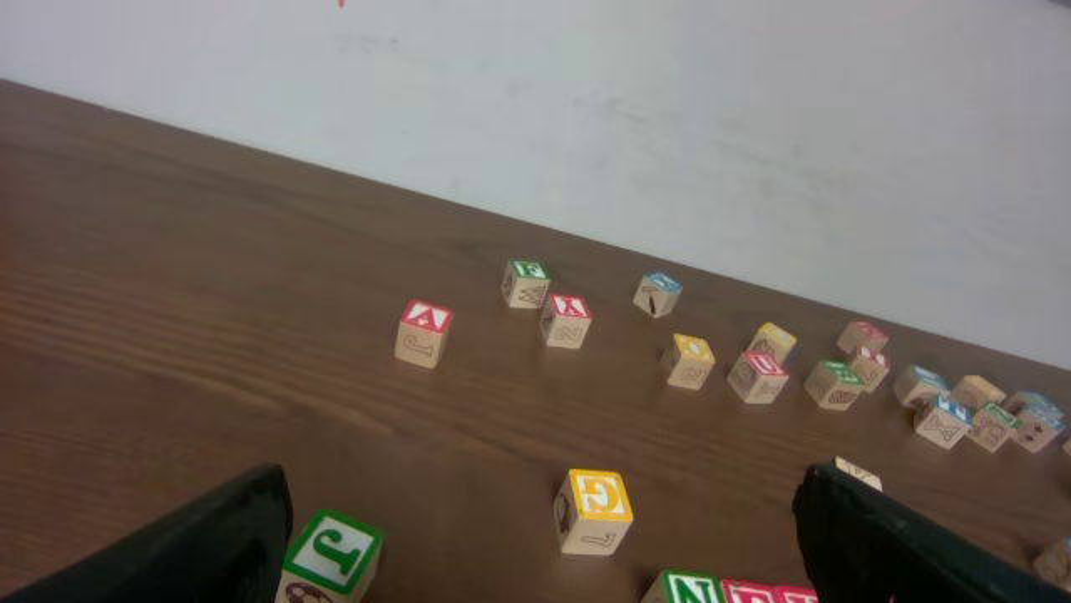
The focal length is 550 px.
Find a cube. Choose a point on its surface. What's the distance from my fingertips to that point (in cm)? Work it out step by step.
Where the fingertips would meet: pixel (533, 495), depth ≈ 9.5 cm
Cube: pixel (593, 510), depth ≈ 27.2 cm
Ahead = object depth - fingertip depth = 27.2 - 9.5 = 17.7 cm
Right of the fingertips ≈ 2.8 cm
Down from the fingertips ≈ 7.0 cm
Straight-line distance = sqrt(ahead^2 + right^2 + down^2) = sqrt(17.7^2 + 2.8^2 + 7.0^2) = 19.2 cm
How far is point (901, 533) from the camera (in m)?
0.07
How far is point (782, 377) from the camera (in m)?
0.44
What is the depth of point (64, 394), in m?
0.28
